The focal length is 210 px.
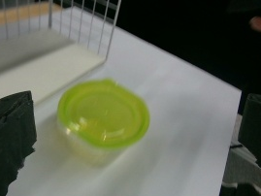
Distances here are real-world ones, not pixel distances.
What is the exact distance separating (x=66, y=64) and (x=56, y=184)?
21.0 centimetres

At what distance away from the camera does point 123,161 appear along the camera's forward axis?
0.890 feet

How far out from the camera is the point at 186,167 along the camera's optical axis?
0.294 m

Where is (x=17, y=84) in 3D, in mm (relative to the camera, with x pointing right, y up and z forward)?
(-164, 19, 295)

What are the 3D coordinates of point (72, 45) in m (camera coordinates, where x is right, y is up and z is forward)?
(-0.118, 0.107, 0.417)

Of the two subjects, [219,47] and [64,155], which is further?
[219,47]

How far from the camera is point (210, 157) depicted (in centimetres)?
32.0

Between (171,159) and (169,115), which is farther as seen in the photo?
(169,115)

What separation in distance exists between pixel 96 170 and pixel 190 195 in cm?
11.9

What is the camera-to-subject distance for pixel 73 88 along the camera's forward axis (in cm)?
25.3

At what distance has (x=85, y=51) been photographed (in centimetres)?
41.5

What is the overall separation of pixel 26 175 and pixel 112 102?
12.5 cm

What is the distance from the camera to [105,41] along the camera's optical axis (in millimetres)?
491

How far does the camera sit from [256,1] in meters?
0.224

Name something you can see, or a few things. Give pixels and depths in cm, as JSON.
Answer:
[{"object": "container", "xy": [103, 117], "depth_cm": 24.1}]

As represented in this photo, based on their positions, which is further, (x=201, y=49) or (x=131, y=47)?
(x=201, y=49)

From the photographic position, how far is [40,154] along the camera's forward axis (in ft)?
0.802

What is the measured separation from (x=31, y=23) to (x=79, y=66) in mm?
185
